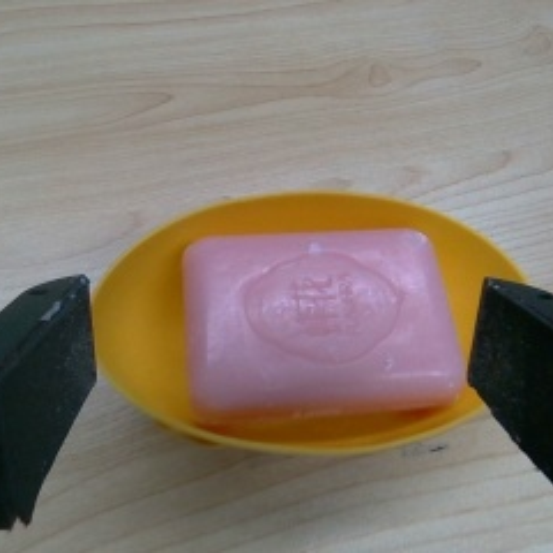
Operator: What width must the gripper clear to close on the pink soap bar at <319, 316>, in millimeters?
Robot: 51 mm
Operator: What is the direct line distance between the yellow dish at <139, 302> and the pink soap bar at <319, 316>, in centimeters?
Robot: 5.3 cm
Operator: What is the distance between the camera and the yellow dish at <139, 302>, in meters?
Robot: 0.149 m
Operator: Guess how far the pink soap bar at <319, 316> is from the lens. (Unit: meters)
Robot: 0.137 m
